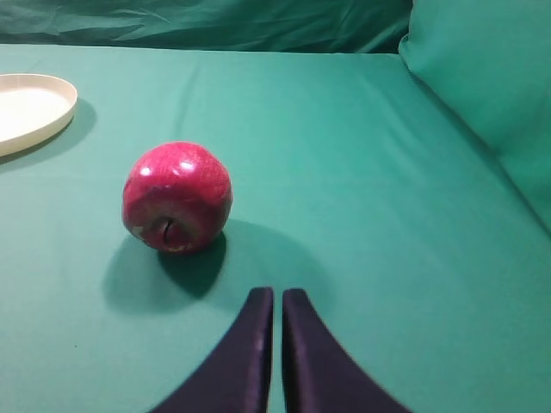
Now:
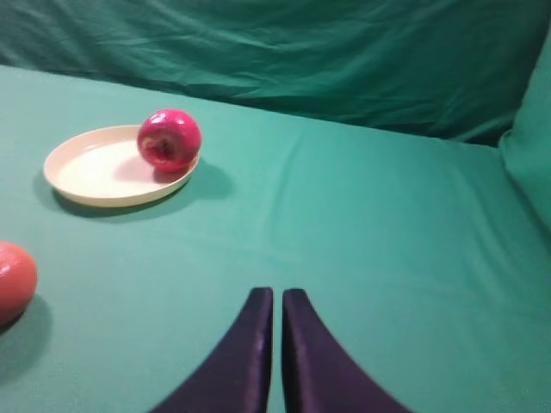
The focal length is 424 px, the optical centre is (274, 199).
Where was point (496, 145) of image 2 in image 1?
[396, 51]
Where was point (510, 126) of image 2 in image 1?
[407, 31]
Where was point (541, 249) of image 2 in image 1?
[452, 131]
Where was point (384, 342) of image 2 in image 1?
[311, 240]
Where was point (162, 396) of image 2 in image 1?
[57, 346]
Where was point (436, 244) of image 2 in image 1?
[352, 144]
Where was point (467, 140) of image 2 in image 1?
[368, 51]
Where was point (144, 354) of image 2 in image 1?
[29, 309]
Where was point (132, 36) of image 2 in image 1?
out of view
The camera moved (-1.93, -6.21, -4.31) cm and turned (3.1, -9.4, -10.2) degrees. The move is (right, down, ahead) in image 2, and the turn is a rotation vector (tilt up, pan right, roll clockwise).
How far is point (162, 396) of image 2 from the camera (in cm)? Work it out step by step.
In image 1: (57, 346)
Lens distortion: small
Without the rotation = (57, 346) rotated by (-3.1, 9.4, 10.2) degrees = (113, 328)
Shift in y = 328 - 396 = -68 px
Pixels from centre = 328 - 199 = 129 px
Depth = (focal length * move down - pixels from centre * move ahead) / shift = (424 * (-6.21) - 129 * (-4.31)) / (-68) = (-2633.04 - (-555.99)) / (-68) = -2077.05 / (-68) = 30.5 cm
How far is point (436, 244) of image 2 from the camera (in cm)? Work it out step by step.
In image 1: (352, 144)
Lens distortion: small
Without the rotation = (352, 144) rotated by (-3.1, 9.4, 10.2) degrees = (433, 187)
Shift in y = 187 - 244 = -57 px
Pixels from centre = 187 - 199 = -12 px
Depth = (focal length * move down - pixels from centre * move ahead) / shift = (424 * (-6.21) - (-12) * (-4.31)) / (-57) = (-2633.04 - 51.72) / (-57) = -2684.76 / (-57) = 47.1 cm
